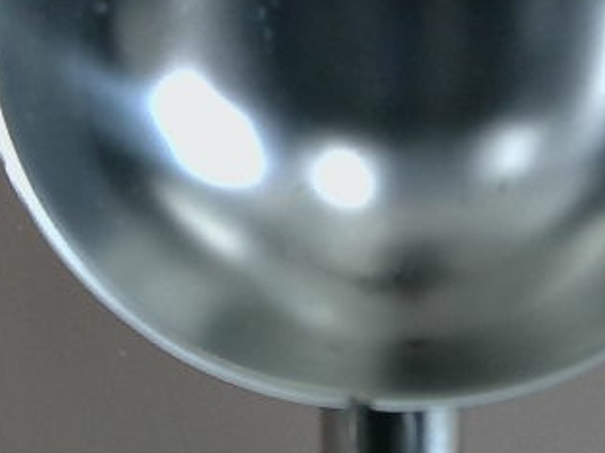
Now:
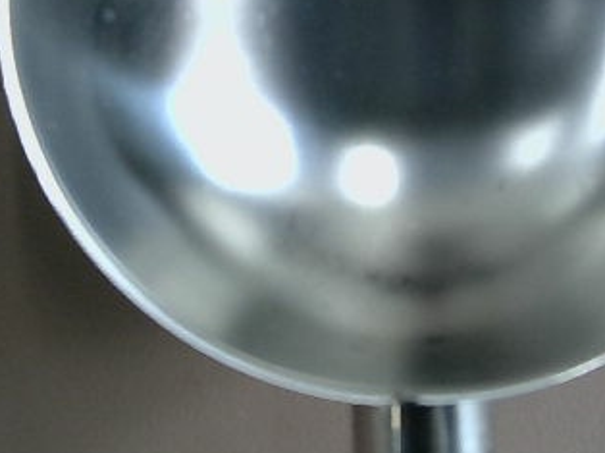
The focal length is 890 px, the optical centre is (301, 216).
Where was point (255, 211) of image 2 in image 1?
moved
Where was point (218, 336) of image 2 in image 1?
moved
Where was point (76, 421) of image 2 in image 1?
hidden
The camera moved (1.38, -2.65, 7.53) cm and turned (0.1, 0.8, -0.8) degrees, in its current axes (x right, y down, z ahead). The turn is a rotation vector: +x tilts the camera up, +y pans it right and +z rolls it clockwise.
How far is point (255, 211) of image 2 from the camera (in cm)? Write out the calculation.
Match in image 1: it moved, so can't triangulate
Estimated depth ≈ 12.3 cm
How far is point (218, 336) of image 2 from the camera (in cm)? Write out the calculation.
Match in image 1: it moved, so can't triangulate
Estimated depth ≈ 11.3 cm
